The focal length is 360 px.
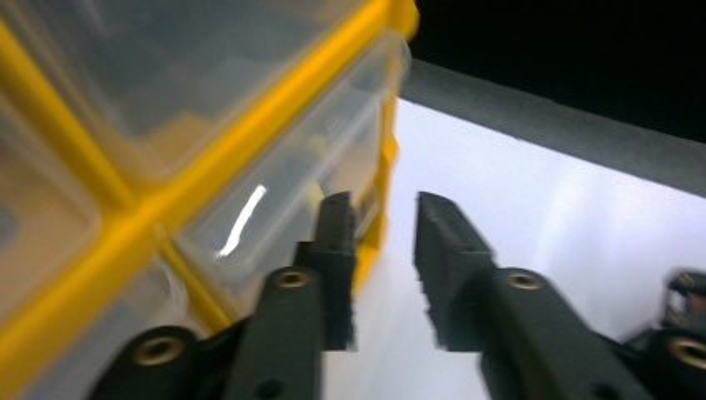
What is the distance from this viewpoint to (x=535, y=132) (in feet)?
4.21

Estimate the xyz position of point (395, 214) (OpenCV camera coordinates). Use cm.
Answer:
(3.9, 1.3, 33.8)

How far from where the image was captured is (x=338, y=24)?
0.408ft

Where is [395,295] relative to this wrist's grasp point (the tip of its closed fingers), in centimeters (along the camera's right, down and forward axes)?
(2.4, 6.9, 17.7)

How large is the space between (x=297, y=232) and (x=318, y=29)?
2.99 inches

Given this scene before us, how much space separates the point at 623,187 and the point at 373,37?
1.122ft

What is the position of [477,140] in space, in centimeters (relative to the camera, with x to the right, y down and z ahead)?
(13.6, -6.5, 39.5)

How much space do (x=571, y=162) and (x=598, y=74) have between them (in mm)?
1070

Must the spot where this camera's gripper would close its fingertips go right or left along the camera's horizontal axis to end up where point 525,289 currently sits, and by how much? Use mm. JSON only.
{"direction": "right", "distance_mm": 23}

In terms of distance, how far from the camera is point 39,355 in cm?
6.6

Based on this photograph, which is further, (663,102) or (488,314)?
(663,102)

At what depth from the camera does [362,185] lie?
206 mm

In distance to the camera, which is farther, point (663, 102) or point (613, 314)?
point (663, 102)

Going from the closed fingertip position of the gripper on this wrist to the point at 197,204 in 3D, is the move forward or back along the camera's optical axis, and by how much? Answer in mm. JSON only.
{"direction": "back", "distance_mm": 25}

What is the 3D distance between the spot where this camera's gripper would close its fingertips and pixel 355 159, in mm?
74

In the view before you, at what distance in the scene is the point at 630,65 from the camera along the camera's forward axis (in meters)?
1.12

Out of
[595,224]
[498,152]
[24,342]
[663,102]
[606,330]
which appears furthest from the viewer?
[663,102]

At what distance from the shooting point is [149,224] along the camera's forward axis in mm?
78

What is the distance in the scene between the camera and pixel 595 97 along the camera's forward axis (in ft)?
4.10

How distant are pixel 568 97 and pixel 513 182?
117.4 centimetres

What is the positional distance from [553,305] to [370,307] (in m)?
0.23

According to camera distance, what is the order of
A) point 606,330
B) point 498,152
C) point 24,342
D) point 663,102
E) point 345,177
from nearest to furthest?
point 24,342 < point 345,177 < point 606,330 < point 498,152 < point 663,102

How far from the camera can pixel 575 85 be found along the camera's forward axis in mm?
1253

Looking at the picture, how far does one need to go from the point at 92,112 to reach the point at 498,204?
337mm

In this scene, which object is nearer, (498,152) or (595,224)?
(595,224)

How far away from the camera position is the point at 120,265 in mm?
75

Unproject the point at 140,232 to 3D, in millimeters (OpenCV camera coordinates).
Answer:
(-45, 7, 77)
